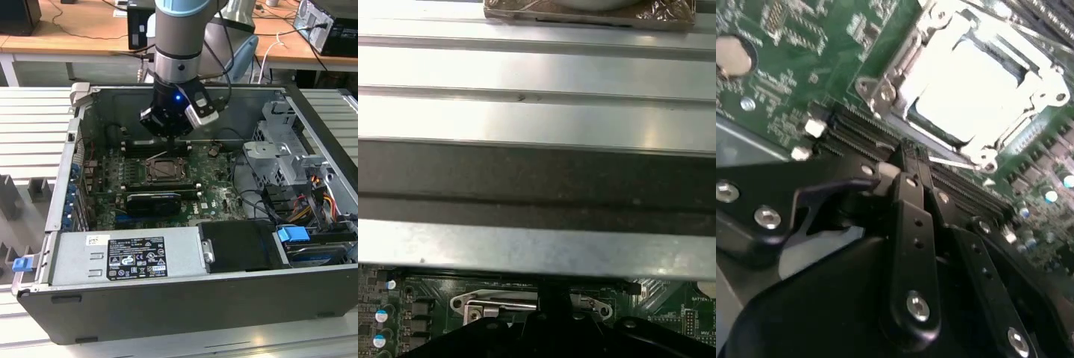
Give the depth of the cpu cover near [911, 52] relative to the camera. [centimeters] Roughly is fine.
15 centimetres
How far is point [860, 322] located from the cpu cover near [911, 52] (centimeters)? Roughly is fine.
13 centimetres
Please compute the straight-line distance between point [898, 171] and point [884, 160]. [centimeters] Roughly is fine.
6 centimetres
